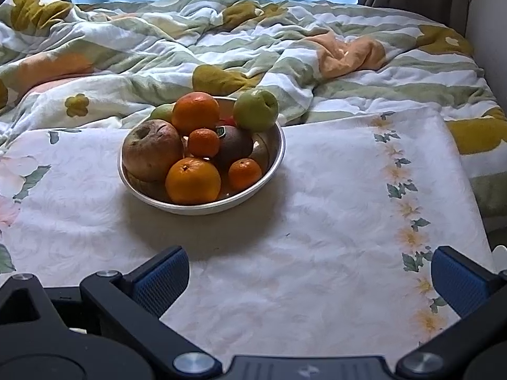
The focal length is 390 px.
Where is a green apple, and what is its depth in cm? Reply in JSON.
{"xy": [256, 106], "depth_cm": 44.0}
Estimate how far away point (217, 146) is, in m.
0.408
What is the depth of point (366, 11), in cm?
131.0
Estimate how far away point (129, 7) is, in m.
1.322
